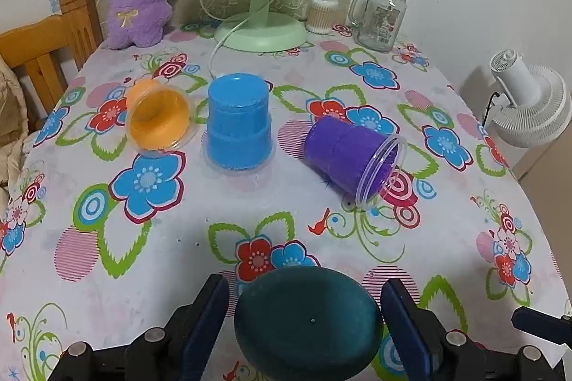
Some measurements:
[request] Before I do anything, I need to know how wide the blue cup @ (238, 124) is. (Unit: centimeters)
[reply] 5.9 cm
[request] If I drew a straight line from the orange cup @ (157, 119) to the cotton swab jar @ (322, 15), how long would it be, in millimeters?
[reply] 385 mm
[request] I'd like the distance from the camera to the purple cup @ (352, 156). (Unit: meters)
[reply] 0.231 m
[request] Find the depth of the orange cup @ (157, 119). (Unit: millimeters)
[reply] 297 mm
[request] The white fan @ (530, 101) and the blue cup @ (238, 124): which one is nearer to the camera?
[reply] The blue cup
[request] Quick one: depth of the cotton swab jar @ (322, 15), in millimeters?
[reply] 468 mm
